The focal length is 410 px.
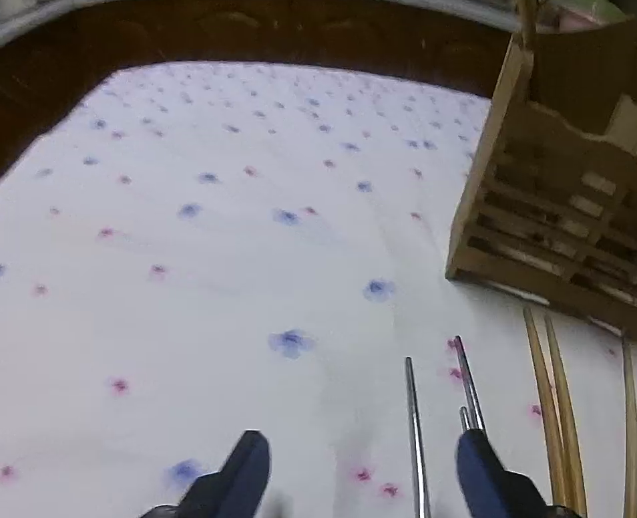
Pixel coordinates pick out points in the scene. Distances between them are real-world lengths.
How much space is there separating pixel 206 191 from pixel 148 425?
0.536ft

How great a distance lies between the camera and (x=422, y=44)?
3.442 feet

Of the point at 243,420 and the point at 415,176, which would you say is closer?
the point at 243,420

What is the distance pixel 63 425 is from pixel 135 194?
6.51 inches

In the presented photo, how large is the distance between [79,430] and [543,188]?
24.2 centimetres

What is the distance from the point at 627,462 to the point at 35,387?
304mm

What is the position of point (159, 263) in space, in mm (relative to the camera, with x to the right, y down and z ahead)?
(-90, 0, 221)

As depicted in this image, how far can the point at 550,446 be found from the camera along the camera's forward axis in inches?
6.22

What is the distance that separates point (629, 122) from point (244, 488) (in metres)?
0.23

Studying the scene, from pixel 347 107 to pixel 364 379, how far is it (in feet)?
0.97

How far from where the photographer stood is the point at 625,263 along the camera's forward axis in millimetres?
184

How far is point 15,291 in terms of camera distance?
0.20 meters

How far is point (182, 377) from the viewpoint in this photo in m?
0.17

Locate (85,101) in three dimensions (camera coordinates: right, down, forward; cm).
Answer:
(-26.4, -18.9, 39.0)

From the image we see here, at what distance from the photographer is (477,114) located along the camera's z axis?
0.43 meters

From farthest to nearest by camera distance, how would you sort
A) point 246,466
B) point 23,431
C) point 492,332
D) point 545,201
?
point 492,332 > point 545,201 > point 23,431 > point 246,466

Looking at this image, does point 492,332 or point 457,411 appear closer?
point 457,411

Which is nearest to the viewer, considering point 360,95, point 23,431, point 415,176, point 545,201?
point 23,431

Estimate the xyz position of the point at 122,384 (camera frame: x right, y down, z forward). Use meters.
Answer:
(-0.090, 0.053, 0.166)

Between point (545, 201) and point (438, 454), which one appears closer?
point (438, 454)

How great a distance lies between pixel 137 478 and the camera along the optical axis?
0.14 meters

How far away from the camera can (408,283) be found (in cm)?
22.6

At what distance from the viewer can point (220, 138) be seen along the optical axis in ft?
1.07
